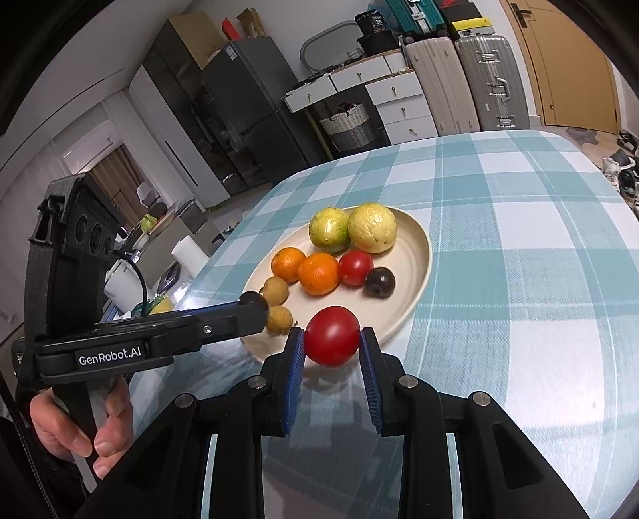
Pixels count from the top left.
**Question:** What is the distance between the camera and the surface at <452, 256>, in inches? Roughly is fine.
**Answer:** 8 inches

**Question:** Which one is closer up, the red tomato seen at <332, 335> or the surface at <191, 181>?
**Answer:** The red tomato seen at <332, 335>

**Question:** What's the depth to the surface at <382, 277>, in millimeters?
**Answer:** 189 millimeters

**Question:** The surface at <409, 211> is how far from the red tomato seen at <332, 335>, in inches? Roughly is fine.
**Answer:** 8 inches

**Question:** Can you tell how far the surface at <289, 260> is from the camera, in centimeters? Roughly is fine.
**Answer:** 25 centimeters

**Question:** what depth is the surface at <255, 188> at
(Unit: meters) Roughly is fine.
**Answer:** 2.66 meters

